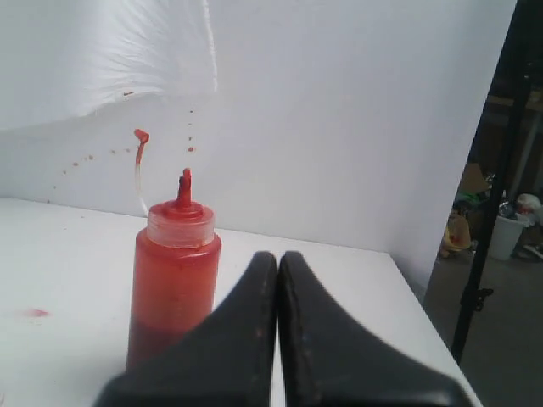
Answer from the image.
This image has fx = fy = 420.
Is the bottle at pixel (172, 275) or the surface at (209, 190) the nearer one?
The nearer one is the bottle at pixel (172, 275).
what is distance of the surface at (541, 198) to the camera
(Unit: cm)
Its depth is about 342.9 cm.
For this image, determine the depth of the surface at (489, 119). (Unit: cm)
Around 349.0 cm.
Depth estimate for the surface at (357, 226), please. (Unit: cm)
Roughly 74.6 cm from the viewpoint.
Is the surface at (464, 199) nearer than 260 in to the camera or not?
Yes.
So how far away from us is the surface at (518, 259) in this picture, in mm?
About 2872 mm.
